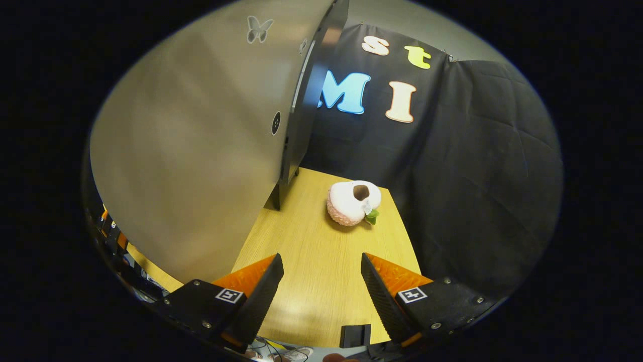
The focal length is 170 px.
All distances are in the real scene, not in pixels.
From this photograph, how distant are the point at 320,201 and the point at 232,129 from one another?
43.7cm

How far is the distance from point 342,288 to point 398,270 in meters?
0.232

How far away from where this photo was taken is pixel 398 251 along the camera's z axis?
38.7cm

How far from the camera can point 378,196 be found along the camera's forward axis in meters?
0.491

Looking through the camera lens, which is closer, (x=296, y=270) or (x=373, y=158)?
(x=296, y=270)

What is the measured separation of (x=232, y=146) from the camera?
0.437 ft

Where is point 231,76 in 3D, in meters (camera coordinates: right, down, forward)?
(-0.070, -0.094, 0.079)

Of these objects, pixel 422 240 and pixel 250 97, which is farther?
pixel 422 240

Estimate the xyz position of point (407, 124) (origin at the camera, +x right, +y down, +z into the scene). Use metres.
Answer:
(0.468, -0.372, 0.736)

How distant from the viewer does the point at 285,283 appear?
247 millimetres

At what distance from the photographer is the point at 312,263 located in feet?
1.013

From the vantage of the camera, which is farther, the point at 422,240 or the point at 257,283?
the point at 422,240

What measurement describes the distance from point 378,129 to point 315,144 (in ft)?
1.136

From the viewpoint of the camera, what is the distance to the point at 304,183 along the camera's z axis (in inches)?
24.20

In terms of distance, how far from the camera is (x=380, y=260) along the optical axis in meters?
0.119

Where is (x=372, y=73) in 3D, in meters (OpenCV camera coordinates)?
(0.282, -0.701, 0.655)

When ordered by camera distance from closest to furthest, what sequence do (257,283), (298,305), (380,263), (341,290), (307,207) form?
(257,283) → (380,263) → (298,305) → (341,290) → (307,207)

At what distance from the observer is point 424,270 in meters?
0.606

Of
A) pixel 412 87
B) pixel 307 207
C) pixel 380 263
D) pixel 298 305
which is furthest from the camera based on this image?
pixel 412 87

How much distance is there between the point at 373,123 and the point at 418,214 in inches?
24.06

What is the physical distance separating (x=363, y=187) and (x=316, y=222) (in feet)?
0.610

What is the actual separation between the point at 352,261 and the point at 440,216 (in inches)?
23.70

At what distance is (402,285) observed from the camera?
0.253 ft
